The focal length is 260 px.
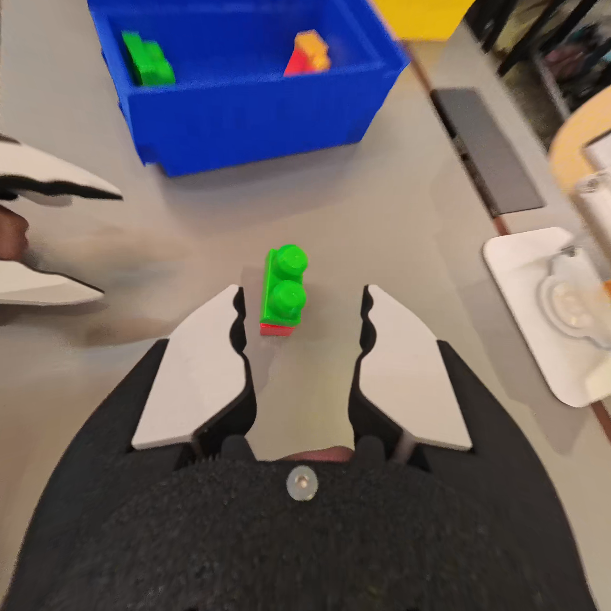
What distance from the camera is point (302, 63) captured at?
1.173ft

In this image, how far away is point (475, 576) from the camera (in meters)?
0.04

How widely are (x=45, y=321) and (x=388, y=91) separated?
1.413ft

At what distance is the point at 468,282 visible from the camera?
331 mm

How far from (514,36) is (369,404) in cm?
304.9

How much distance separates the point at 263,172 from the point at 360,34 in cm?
20.5

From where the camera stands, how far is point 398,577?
0.127 ft

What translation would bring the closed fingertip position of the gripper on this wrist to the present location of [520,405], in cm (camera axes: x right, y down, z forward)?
(24.4, 12.2, 14.7)

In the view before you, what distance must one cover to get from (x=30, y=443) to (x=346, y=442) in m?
0.27

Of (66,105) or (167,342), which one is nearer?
(167,342)

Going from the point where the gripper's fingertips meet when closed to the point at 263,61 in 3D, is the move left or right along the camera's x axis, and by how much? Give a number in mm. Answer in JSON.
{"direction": "left", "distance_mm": 63}

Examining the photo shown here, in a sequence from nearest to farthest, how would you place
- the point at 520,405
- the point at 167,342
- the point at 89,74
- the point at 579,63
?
the point at 167,342, the point at 520,405, the point at 89,74, the point at 579,63

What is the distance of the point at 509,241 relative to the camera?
35.8 cm

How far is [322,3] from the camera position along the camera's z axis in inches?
13.85

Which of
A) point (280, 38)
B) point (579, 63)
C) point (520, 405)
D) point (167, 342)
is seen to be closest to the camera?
point (167, 342)

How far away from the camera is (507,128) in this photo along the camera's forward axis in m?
0.44

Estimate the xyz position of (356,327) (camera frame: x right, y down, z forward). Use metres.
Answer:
(0.057, 0.025, 0.285)

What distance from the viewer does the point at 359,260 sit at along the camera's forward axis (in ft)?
1.02

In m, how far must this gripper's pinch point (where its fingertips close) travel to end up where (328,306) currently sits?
0.15

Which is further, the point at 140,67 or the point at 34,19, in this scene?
the point at 34,19

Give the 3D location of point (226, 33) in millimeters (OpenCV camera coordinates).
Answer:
(-107, -365, 344)

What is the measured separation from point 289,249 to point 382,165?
0.832 feet

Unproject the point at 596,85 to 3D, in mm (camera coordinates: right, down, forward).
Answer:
(2074, -1570, 1829)

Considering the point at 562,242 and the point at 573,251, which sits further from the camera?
the point at 562,242

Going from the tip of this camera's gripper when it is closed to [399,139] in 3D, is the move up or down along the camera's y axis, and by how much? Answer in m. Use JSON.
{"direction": "up", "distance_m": 0.241}

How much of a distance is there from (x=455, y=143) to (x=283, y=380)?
18.21 inches

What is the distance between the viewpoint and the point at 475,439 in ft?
0.20
